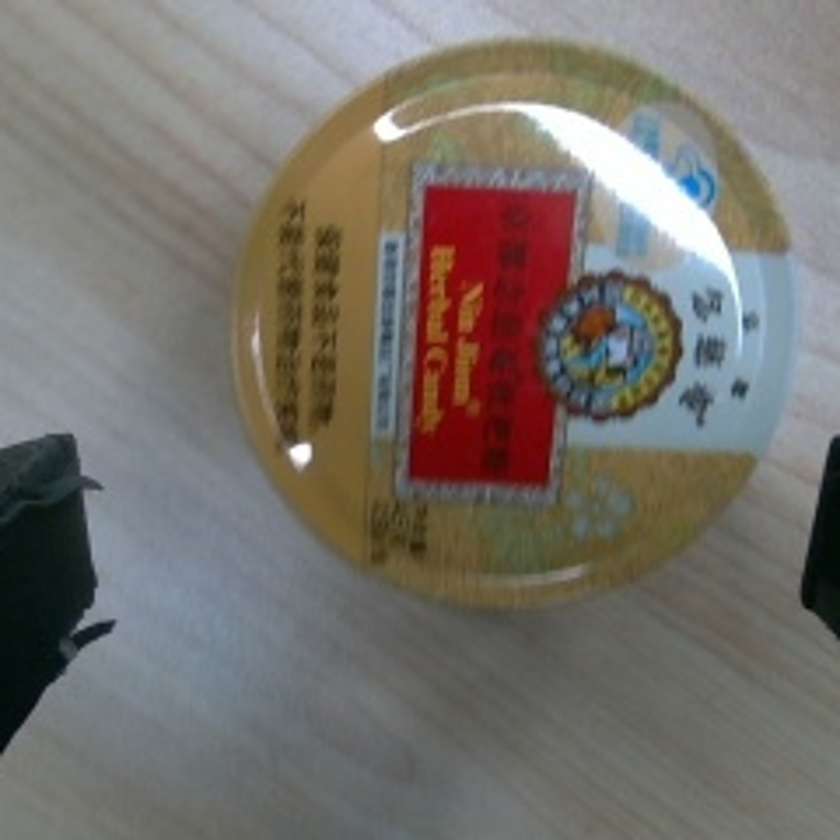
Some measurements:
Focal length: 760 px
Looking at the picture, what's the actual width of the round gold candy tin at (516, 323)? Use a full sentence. The real width of the round gold candy tin at (516, 323) is roughly 6.7 cm.
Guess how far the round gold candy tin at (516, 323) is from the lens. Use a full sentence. In this image, the depth of the round gold candy tin at (516, 323) is roughly 9.1 cm.
